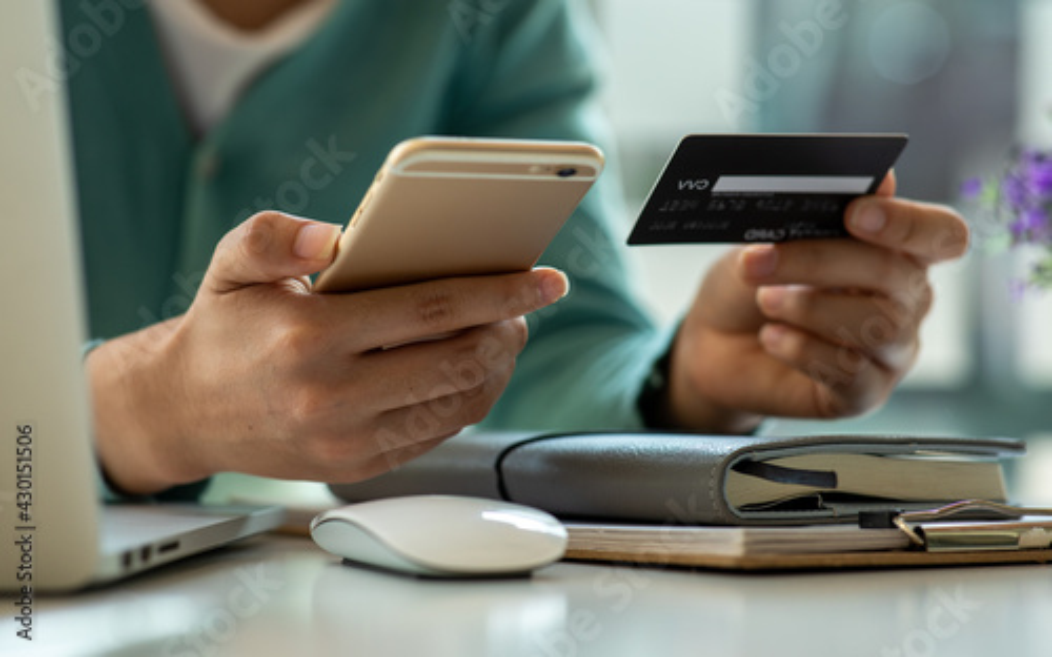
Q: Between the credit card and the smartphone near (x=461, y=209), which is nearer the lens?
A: Closer: the smartphone
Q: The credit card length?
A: 10.5 centimeters.
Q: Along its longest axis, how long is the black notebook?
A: It's about 24.1 centimeters long.
